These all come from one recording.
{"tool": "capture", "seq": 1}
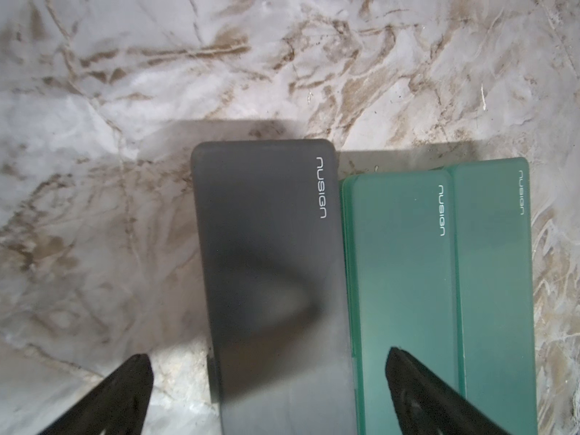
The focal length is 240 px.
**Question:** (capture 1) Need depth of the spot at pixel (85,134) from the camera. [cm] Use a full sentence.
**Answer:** The spot at pixel (85,134) lies at roughly 10.1cm from the camera.

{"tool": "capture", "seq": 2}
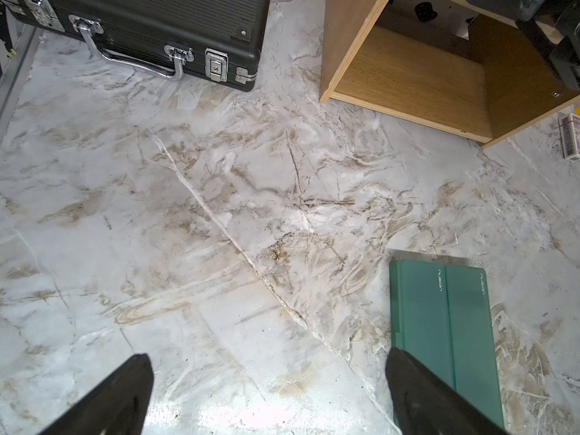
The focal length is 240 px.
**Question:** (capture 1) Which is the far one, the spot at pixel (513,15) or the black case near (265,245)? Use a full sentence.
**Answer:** Of the spot at pixel (513,15) and the black case near (265,245), the one sitting further away is the spot at pixel (513,15).

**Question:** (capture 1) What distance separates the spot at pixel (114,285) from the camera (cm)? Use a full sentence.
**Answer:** From where the picture was taken, the spot at pixel (114,285) is about 10.5cm away.

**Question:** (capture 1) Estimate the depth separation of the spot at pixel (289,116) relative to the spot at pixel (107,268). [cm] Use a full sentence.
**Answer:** Taking the spot at pixel (107,268) as the reference, the spot at pixel (289,116) is farther away by 3.4cm.

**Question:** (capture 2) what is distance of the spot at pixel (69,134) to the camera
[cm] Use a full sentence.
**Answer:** The distance from the camera to the spot at pixel (69,134) is 27.0cm.

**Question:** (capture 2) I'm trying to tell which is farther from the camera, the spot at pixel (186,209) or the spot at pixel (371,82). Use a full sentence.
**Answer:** Seen from the camera, of the spot at pixel (186,209) and the spot at pixel (371,82) the further one is the spot at pixel (371,82).

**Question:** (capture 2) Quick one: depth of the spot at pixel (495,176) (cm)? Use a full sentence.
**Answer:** The spot at pixel (495,176) appears at a camera distance of 46.1cm.

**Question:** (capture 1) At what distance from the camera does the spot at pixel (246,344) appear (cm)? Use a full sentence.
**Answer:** The camera sees the spot at pixel (246,344) at a depth of 10.1cm.

